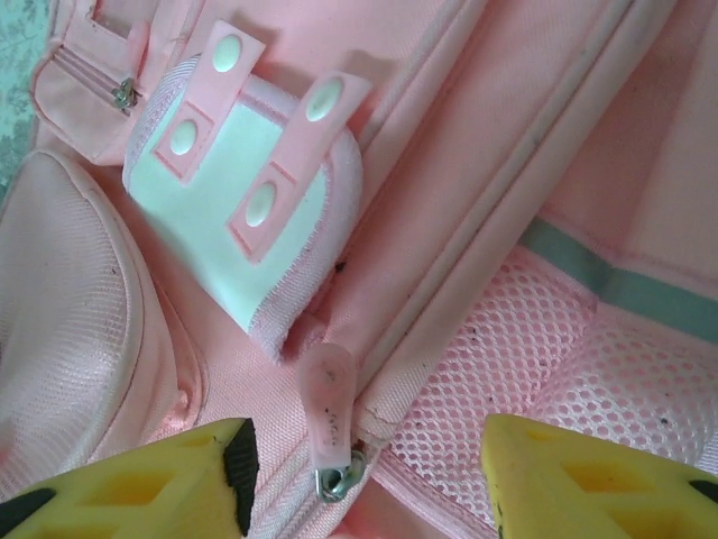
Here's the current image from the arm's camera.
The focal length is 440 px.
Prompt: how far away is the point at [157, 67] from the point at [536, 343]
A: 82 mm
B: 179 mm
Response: B: 179 mm

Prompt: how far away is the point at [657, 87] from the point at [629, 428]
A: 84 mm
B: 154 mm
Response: A: 84 mm

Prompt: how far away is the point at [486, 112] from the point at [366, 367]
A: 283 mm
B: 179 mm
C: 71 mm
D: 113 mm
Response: C: 71 mm

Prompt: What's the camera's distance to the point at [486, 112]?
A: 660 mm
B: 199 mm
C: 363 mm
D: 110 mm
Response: D: 110 mm

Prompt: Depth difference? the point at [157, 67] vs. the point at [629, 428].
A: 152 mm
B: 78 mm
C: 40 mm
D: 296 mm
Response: B: 78 mm

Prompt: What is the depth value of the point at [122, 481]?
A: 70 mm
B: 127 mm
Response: A: 70 mm

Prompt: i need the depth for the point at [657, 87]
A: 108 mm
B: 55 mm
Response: A: 108 mm

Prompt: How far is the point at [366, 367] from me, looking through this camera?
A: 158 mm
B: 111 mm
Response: B: 111 mm

